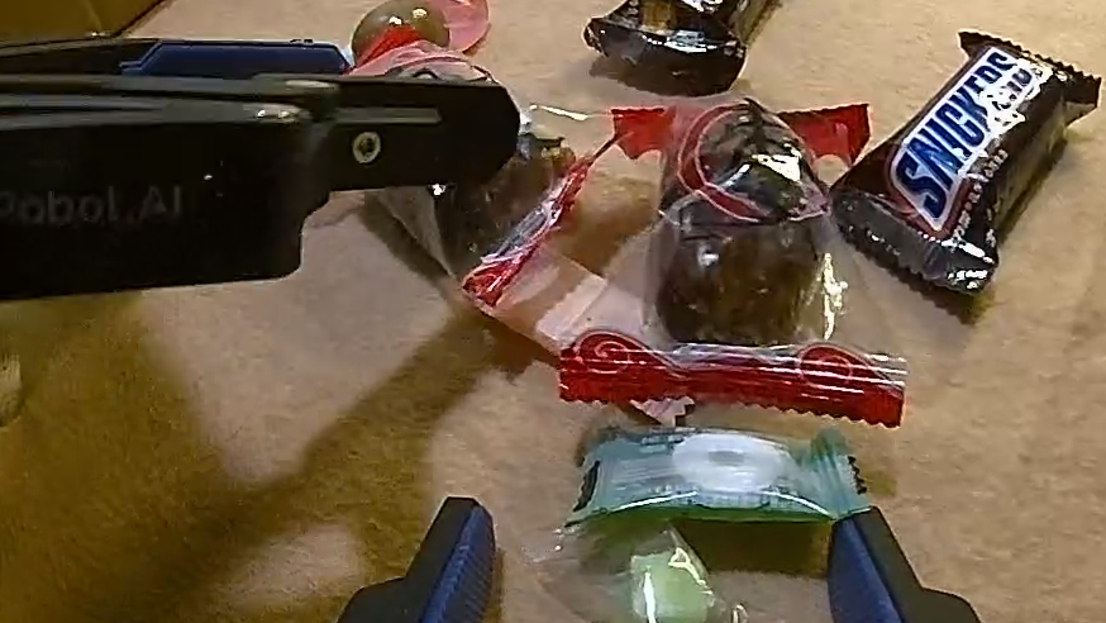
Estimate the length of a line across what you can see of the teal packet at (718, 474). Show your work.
True size ≈ 4.5 cm
Opposite edges: (584, 477), (857, 471)
Size in the image = sqrt((857 - 584)^2 + (477 - 471)^2) = 273 px
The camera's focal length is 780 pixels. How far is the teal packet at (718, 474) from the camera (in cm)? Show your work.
Distance from the camera = focal length * true size / size in the image = 780 * 4.5 / 273 = 12.9 cm
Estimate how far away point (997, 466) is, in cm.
12.7
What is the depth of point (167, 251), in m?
0.073
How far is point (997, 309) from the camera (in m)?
0.146
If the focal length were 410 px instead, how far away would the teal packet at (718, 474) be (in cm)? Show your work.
Distance from the camera = focal length * true size / size in the image = 410 * 4.5 / 273 = 6.8 cm
